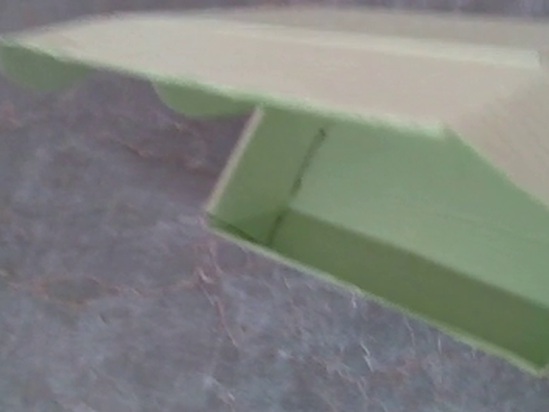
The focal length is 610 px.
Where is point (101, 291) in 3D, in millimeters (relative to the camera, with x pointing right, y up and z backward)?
(-92, -46, -331)

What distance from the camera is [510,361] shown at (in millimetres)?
202

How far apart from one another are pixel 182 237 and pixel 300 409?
0.12 meters

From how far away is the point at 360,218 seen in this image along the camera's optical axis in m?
0.26

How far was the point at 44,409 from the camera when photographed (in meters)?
0.32

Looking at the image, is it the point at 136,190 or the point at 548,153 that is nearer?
the point at 548,153

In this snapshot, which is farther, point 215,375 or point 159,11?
point 159,11

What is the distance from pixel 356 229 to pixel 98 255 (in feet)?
0.53

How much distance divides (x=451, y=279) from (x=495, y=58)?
128mm

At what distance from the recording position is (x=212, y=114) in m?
0.33

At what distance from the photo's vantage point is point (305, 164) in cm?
28.8

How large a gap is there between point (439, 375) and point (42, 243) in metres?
0.27

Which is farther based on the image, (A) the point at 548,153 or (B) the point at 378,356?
(B) the point at 378,356

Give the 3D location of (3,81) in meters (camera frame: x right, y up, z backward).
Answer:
(-0.217, 0.100, -0.505)

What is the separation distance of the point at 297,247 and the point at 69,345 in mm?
144

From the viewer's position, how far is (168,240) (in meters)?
0.32

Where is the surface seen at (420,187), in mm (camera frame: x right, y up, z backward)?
(60, 8, -247)

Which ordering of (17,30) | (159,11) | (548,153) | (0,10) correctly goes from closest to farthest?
(548,153)
(159,11)
(17,30)
(0,10)

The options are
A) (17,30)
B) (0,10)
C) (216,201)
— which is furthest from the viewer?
(0,10)

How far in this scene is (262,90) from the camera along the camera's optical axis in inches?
4.21

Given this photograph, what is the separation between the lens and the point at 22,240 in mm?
394

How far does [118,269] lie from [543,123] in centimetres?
27.4

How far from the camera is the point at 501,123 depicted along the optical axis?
3.41 inches
